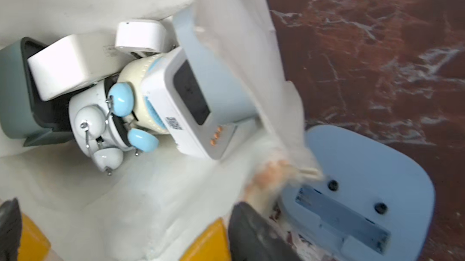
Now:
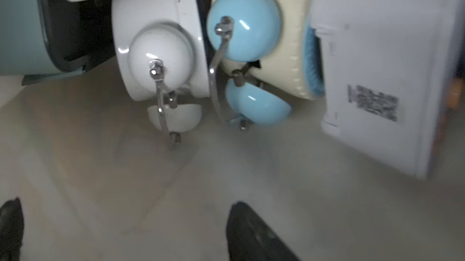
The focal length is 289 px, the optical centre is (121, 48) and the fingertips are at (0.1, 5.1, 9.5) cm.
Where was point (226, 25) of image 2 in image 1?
[112, 100]
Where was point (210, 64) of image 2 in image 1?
[113, 122]
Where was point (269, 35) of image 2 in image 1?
[130, 101]
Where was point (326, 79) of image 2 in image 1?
[157, 117]
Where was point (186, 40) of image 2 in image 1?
[100, 111]
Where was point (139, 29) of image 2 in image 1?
[79, 109]
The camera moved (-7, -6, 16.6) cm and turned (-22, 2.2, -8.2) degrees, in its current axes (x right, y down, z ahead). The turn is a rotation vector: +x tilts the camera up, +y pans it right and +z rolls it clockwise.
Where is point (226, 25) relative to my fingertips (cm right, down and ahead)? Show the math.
Same point in image 1: (112, 100)
Lens distortion: small
Corrected for the turn = (112, 100) rotated by (22, -2.2, 8.2) degrees = (101, -15)
Parallax in x = 101 - 226 = -125 px
Pixels from centre = 101 - 121 = -20 px
Depth = (focal length · move right - pixels from centre · move ahead) / parallax = (289 · (-7) - (-20) · 16.6) / (-125) = (-2023 - (-332)) / (-125) = -1691 / (-125) = 13.5 cm
Right of the camera = (x - centre x) · depth / focal length = (226 - 121) · 13.5 / 289 = 4.9 cm
Down from the camera = (y - centre y) · depth / focal length = (25 - 48) · 13.5 / 289 = -1.1 cm
Offset = (right, down, depth) - fingertips = (4.9, -1.1, 13.5) - (0.1, 5.1, 9.5) = (4.8, -6.2, 4.0) cm
Between the fingers? no
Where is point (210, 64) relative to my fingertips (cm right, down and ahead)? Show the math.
Same point in image 1: (113, 122)
Lens distortion: small
Corrected for the turn = (113, 122) rotated by (22, -2.2, 8.2) degrees = (100, 7)
Parallax in x = 100 - 210 = -110 px
Pixels from centre = 100 - 121 = -21 px
Depth = (focal length · move right - pixels from centre · move ahead) / parallax = (289 · (-7) - (-21) · 16.6) / (-110) = (-2023 - (-348.6)) / (-110) = -1674.4 / (-110) = 15.2 cm
Right of the camera = (x - centre x) · depth / focal length = (210 - 121) · 15.2 / 289 = 4.7 cm
Down from the camera = (y - centre y) · depth / focal length = (64 - 48) · 15.2 / 289 = 0.8 cm
Offset = (right, down, depth) - fingertips = (4.7, 0.8, 15.2) - (0.1, 5.1, 9.5) = (4.6, -4.3, 5.7) cm
Between the fingers? no
